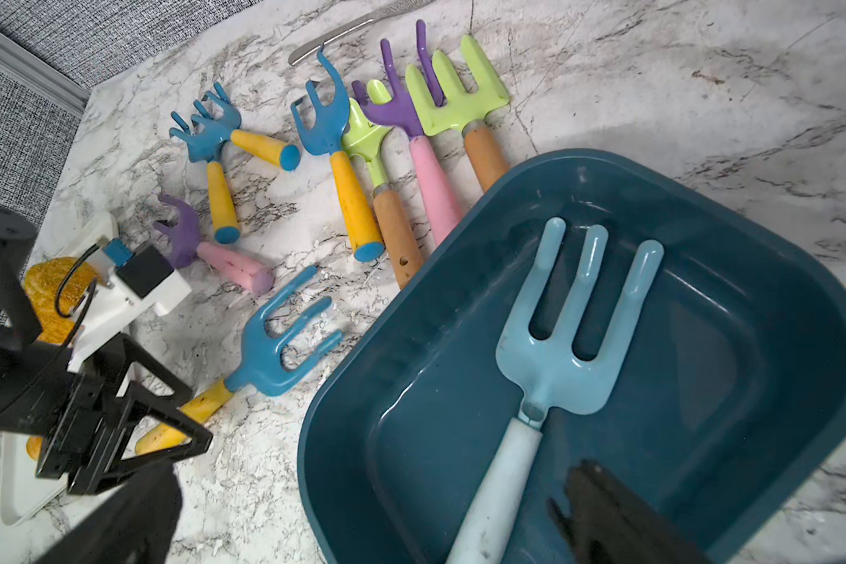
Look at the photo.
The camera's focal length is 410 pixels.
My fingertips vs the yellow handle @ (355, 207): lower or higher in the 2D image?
Lower.
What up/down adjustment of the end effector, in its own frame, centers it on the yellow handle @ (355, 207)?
1.3 inches down.
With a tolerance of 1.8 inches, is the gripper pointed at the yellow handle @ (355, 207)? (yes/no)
Yes.
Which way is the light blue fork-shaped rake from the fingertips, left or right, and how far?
4.4 inches to the right.
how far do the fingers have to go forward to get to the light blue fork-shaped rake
4.7 inches.
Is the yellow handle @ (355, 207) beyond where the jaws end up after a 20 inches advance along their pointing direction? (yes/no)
No.
